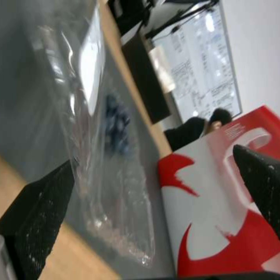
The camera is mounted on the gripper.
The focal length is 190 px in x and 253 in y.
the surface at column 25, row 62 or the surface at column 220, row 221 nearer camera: The surface at column 25, row 62.
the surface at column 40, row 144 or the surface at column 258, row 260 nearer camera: The surface at column 40, row 144.
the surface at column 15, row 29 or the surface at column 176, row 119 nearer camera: The surface at column 15, row 29.
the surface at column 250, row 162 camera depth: 10.3 cm.
